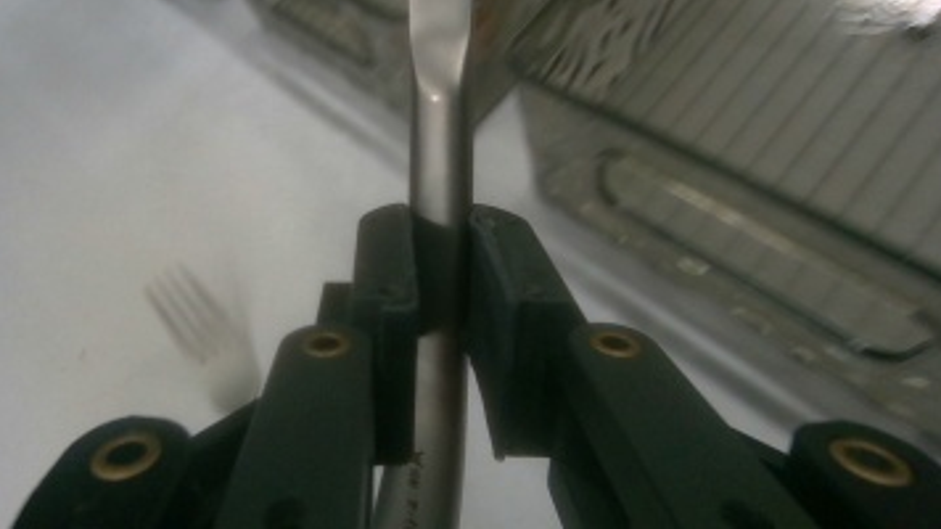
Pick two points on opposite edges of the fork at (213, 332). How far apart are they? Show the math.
True size ~ 2.6 cm
Edge pixels: (184, 350), (236, 318)
Size in the image = sqrt((236 - 184)**2 + (350 - 318)**2) = 61 px
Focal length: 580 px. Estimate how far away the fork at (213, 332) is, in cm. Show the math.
Depth = focal length * true size / size in the image = 580 * 2.6 / 61 = 24.7 cm
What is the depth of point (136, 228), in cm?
28.0
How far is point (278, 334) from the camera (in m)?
0.231
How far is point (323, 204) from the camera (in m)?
0.252
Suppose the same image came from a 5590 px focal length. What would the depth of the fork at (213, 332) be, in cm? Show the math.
Depth = focal length * true size / size in the image = 5590 * 2.6 / 61 = 238.3 cm
